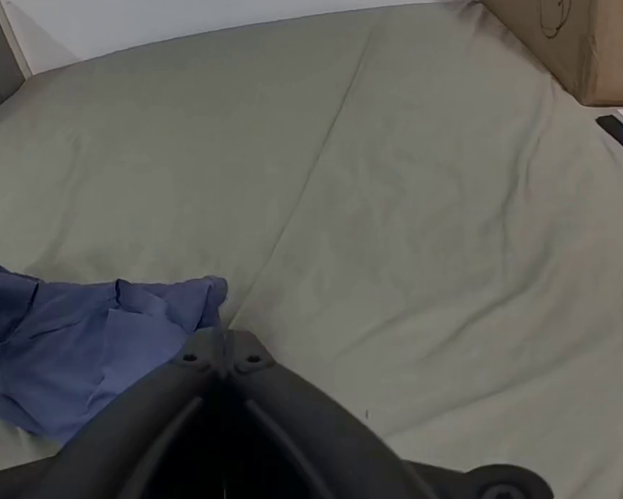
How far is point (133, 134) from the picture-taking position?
629 millimetres

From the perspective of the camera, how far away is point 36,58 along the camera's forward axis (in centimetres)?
108.5

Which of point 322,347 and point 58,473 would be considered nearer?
point 58,473

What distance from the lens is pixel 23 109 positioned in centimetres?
84.6

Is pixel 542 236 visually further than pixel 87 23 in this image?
No

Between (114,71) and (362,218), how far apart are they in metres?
0.864

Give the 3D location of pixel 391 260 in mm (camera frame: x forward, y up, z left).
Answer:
(385, -12, -76)

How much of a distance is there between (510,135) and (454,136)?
78 millimetres

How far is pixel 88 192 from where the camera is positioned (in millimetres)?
521

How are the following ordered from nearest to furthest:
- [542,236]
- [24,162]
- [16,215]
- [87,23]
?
[542,236] < [16,215] < [24,162] < [87,23]

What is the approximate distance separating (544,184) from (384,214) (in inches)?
7.65

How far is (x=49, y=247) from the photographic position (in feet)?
1.471

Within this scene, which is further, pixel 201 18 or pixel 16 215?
pixel 201 18

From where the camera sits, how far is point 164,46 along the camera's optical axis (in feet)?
3.218

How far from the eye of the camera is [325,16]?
944 mm

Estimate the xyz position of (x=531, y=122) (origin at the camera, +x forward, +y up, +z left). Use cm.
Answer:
(50.5, 15.7, -31.4)

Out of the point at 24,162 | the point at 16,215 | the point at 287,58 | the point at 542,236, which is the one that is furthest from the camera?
the point at 287,58

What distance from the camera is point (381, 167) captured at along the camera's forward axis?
18.86 inches

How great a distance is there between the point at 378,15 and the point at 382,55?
0.279 m

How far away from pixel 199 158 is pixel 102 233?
6.85 inches

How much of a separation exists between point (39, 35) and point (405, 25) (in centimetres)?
118.0

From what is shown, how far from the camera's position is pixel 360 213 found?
1.415ft

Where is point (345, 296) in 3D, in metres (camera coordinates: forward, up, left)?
(0.365, -0.042, -0.030)
